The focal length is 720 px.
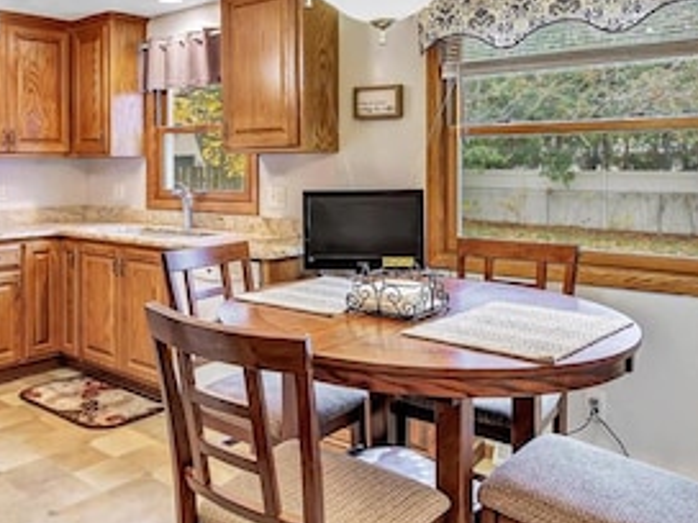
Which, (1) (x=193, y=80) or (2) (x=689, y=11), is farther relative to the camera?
(1) (x=193, y=80)

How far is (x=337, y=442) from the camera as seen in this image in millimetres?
3414

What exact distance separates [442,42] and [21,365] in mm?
3034

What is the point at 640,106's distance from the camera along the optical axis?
9.90 feet

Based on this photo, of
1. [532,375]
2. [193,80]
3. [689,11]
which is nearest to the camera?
[532,375]

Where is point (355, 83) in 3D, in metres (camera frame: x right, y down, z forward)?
(0.02, -0.92, 3.66)

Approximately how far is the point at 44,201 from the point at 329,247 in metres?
2.54

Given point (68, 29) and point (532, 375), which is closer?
point (532, 375)

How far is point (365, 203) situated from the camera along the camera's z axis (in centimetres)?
341

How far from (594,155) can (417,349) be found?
1.72 metres

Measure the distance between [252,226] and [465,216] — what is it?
1302 millimetres

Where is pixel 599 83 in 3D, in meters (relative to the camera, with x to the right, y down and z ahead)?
(0.99, -0.75, 3.08)

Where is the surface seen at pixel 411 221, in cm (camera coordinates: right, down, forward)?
(26, -20, 335)

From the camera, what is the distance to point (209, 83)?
13.8ft

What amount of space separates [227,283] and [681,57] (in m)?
1.90

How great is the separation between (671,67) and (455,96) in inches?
33.9

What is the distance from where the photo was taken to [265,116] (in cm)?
365

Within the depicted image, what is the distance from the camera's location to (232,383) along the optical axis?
2.53 m

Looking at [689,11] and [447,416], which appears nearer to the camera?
[447,416]

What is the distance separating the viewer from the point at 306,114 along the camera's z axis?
353cm

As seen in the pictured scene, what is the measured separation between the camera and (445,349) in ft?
5.93

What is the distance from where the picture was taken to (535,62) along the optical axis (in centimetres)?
317

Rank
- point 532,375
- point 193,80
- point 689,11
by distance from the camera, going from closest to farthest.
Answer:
point 532,375, point 689,11, point 193,80
